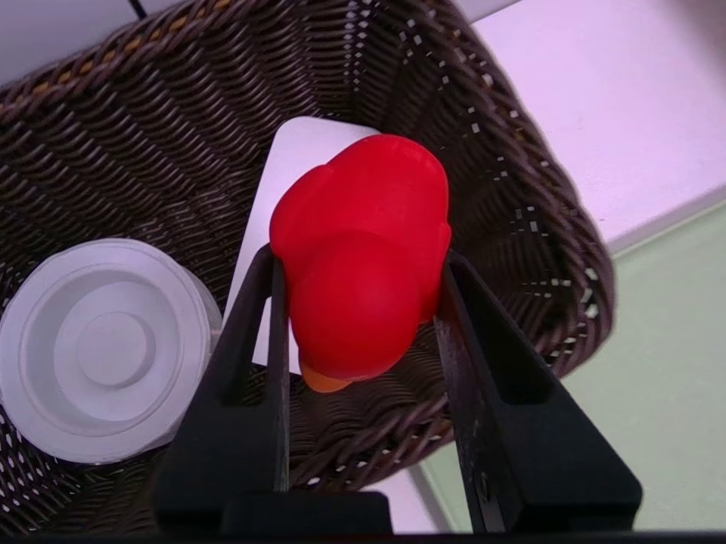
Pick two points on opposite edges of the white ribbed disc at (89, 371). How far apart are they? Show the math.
True size ≈ 10.7 cm
Endpoints: (48, 454), (152, 246)
Apparent size = √((152 - 48)² + (454 - 246)²) = 233 px
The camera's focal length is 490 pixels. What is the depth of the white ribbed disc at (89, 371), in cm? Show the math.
Distance from the camera = focal length × true size / apparent size = 490 × 10.7 / 233 = 22.5 cm
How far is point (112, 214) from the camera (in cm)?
27.5
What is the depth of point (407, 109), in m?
0.230
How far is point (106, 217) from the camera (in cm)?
27.6
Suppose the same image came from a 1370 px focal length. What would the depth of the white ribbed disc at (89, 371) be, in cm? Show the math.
Distance from the camera = focal length × true size / apparent size = 1370 × 10.7 / 233 = 62.9 cm
